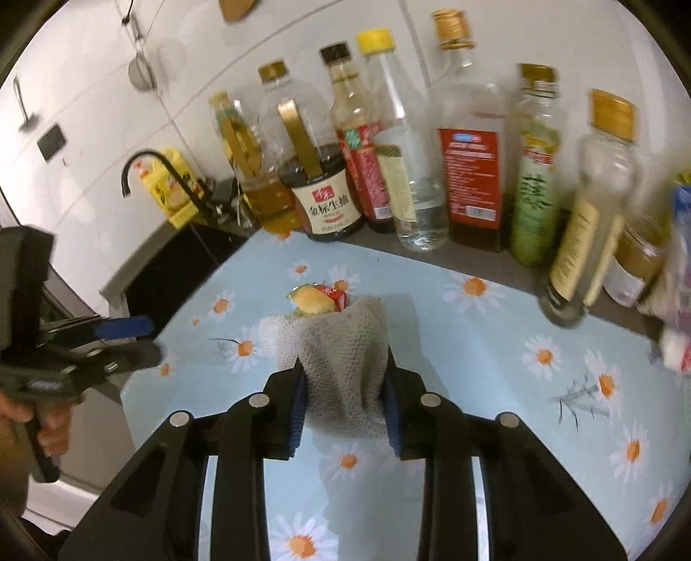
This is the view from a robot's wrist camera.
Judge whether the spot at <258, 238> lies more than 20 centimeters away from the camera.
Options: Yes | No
Yes

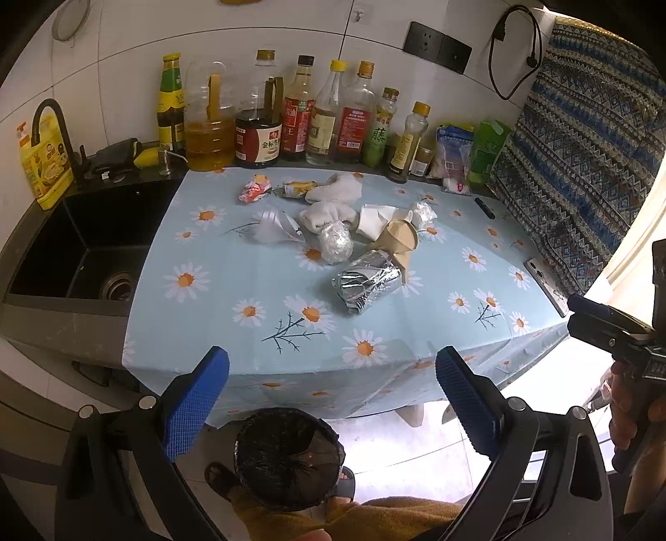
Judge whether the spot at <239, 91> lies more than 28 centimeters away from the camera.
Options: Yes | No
Yes

